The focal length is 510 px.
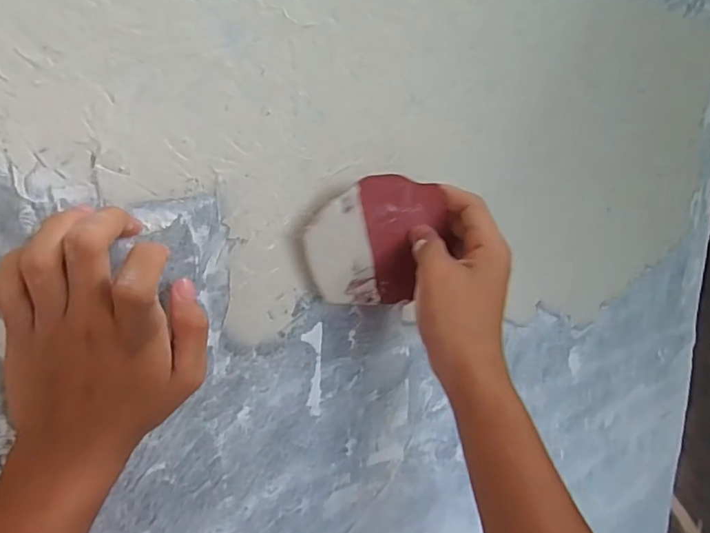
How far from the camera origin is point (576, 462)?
24.77 inches

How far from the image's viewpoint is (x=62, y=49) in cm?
27.2

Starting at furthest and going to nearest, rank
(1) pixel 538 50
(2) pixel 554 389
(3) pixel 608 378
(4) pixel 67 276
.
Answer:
(3) pixel 608 378
(2) pixel 554 389
(1) pixel 538 50
(4) pixel 67 276

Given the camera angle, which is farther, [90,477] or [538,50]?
[538,50]

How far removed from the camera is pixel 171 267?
326 millimetres

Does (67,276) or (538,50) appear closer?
(67,276)

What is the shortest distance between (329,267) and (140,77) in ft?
0.536

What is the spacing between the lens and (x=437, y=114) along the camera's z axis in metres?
0.408

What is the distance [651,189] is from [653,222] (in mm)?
44

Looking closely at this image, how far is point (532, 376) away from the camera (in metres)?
0.548

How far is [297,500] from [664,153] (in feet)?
1.806

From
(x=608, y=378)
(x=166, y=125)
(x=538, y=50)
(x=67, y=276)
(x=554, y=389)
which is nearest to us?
(x=67, y=276)

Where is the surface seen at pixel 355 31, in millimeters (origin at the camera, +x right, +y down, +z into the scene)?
(1, -167, 355)

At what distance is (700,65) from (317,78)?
524 millimetres

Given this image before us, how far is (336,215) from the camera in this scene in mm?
344

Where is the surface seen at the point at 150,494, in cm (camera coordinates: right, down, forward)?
(-13.2, 14.8, 35.4)

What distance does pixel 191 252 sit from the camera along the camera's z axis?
0.331m

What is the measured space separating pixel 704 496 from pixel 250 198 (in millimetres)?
980

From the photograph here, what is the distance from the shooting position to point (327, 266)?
1.175 feet

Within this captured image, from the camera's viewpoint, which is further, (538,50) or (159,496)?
(538,50)

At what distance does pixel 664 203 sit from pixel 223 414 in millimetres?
562

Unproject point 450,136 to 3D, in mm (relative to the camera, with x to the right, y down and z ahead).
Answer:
(82, -110, 421)

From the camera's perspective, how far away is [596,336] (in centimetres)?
59.3
